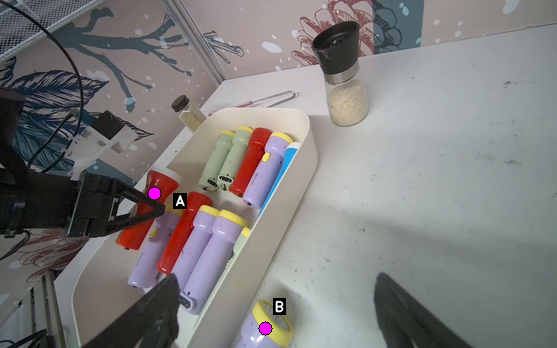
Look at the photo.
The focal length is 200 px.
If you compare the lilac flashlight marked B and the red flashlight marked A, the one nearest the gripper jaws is the lilac flashlight.
